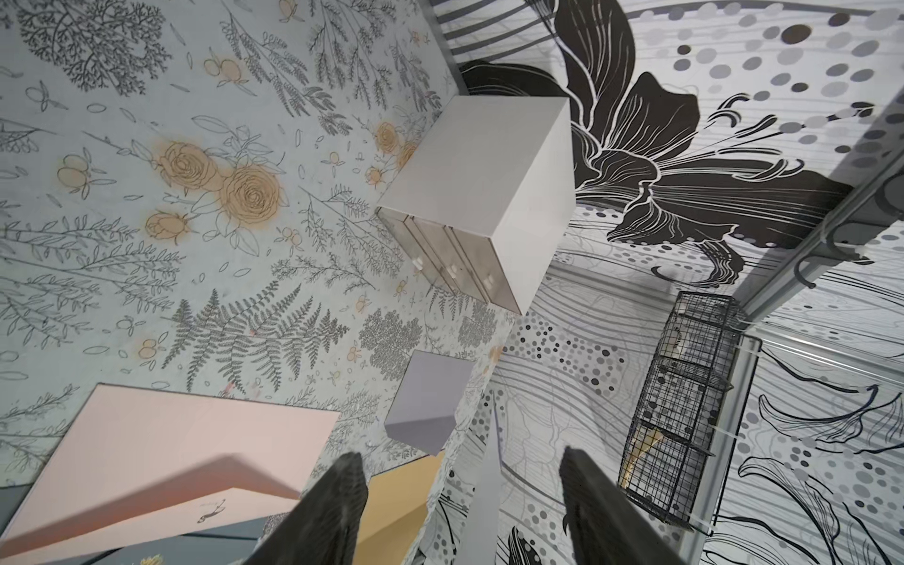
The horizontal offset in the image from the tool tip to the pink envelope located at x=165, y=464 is 22.9 cm left.
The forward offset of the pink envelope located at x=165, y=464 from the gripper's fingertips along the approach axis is 10.0 cm.
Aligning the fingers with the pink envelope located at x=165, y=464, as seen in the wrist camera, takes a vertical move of 14.1 cm down.
